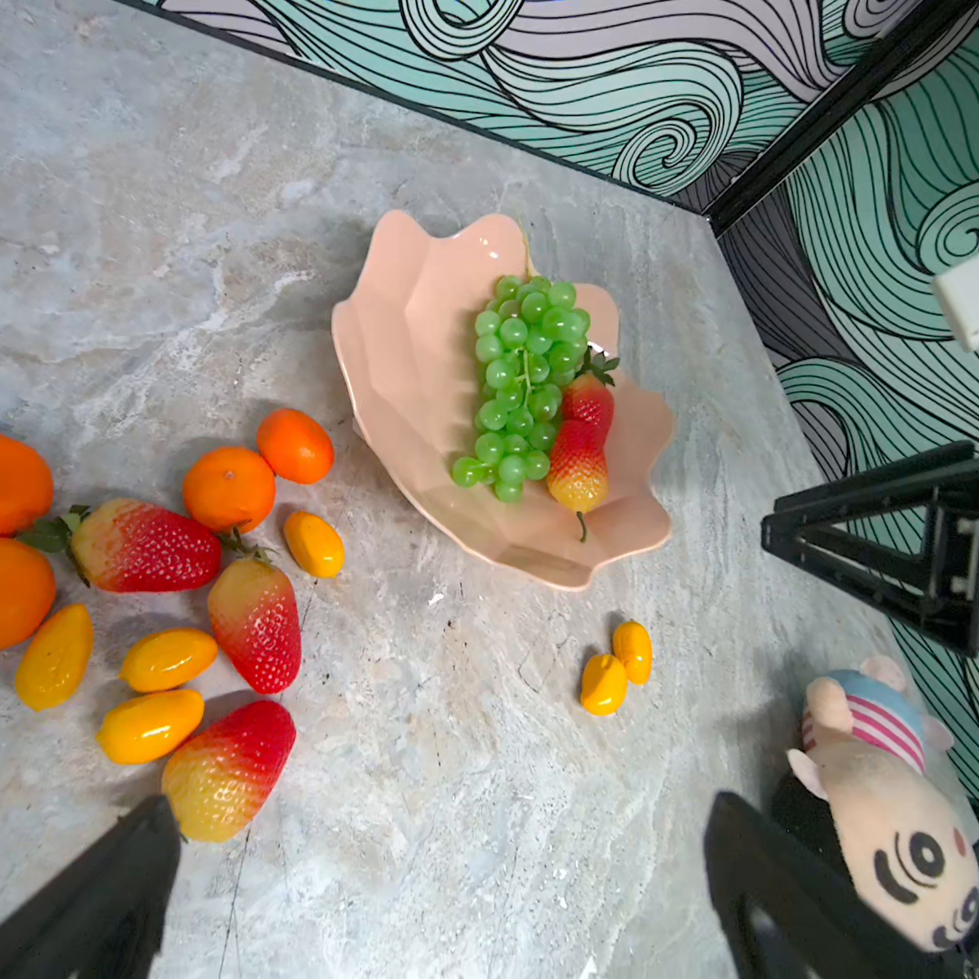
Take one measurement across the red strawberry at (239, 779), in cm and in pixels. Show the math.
Actual size: about 3.8 cm
Edges: (207, 729), (259, 809)
Size in pixels = sqrt((259 - 207)^2 + (809 - 729)^2) = 95 px
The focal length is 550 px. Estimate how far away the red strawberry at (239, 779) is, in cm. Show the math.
Depth = focal length * actual size / size in pixels = 550 * 3.8 / 95 = 22.0 cm
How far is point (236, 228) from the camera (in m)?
0.36
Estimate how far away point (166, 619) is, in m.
0.26
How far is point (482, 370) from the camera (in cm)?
40.5
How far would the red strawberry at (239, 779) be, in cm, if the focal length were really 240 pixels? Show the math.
Depth = focal length * actual size / size in pixels = 240 * 3.8 / 95 = 9.6 cm
